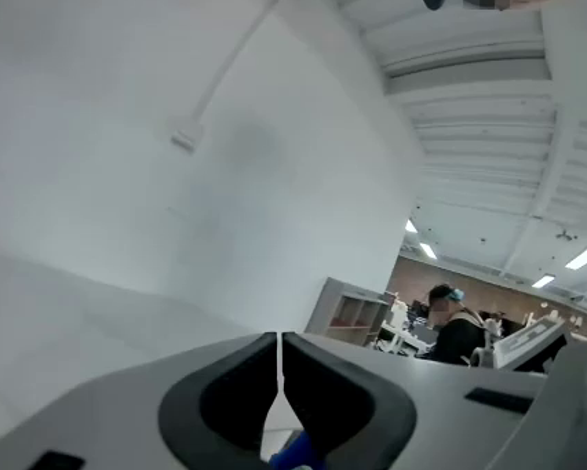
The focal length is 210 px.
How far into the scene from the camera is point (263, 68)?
2.410 ft

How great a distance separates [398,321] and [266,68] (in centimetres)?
386.3

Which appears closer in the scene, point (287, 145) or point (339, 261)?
point (287, 145)

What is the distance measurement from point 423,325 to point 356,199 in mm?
2942

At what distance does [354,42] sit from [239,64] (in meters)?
0.916

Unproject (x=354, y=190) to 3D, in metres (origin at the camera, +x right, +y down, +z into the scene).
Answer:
(0.382, -0.272, 1.256)

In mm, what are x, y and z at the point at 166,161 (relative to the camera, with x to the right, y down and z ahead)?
(-427, -247, 606)

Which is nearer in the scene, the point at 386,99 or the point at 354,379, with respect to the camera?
the point at 354,379

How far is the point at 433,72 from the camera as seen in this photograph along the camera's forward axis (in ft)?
3.446

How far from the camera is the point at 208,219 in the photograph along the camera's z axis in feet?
2.435

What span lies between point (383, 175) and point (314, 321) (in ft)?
3.680

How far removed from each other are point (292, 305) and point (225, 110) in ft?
3.197

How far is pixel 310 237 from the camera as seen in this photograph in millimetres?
1086

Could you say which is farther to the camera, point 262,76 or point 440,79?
point 440,79

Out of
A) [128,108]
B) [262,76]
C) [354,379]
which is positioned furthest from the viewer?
[262,76]

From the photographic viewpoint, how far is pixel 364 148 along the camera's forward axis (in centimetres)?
124.4

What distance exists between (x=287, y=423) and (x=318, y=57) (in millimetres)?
1495

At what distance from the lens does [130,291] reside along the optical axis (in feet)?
1.973

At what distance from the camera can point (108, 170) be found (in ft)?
1.625

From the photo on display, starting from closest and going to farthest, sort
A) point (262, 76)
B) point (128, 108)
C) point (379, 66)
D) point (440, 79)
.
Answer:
point (128, 108) → point (262, 76) → point (440, 79) → point (379, 66)

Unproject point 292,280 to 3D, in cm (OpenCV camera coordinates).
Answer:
(-0.2, 23.5, 106.1)

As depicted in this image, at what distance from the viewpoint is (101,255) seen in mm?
524

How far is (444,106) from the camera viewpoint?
128.1 cm
